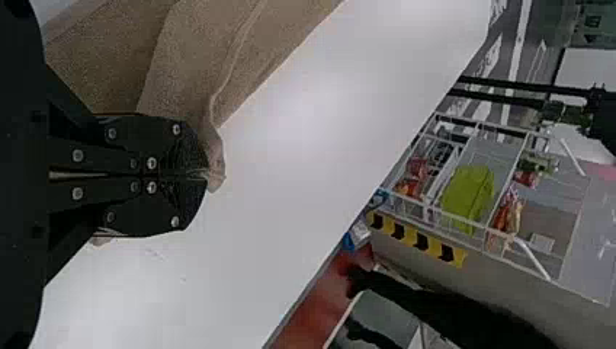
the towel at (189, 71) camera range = 0.9 feet.
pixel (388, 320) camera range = 13.2 feet.
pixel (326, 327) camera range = 8.9 feet.
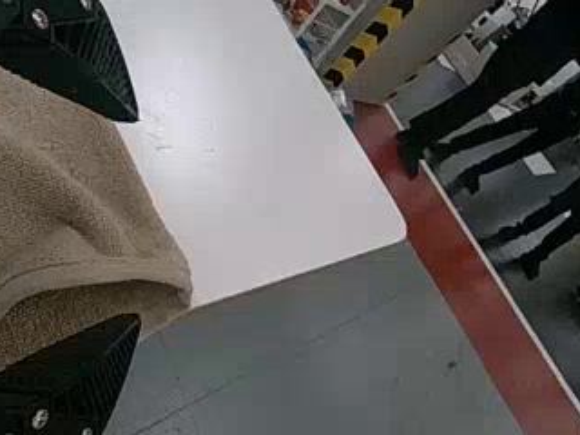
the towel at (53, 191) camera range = 0.8 feet.
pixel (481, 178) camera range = 12.5 feet.
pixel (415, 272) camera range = 7.0 feet.
